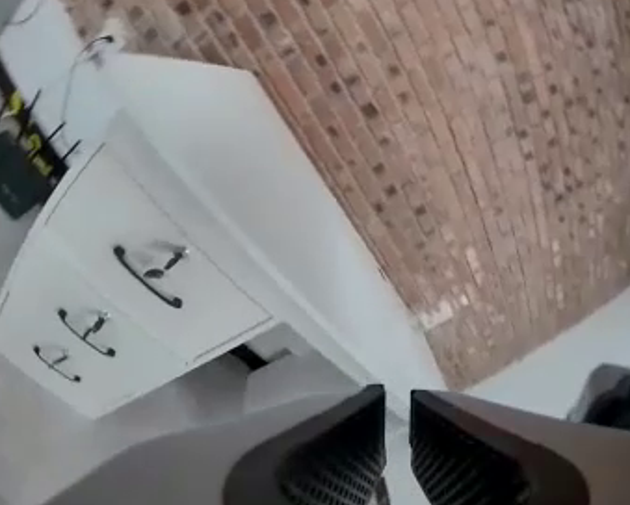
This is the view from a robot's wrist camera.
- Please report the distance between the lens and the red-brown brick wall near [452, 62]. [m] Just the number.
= 0.704
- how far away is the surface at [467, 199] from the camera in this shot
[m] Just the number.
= 0.931
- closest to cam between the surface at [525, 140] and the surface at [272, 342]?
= surface at [525, 140]
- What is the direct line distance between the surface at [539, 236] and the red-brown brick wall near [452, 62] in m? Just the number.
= 0.854
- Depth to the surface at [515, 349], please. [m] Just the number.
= 1.384
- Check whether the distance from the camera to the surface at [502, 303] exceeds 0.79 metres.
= Yes.
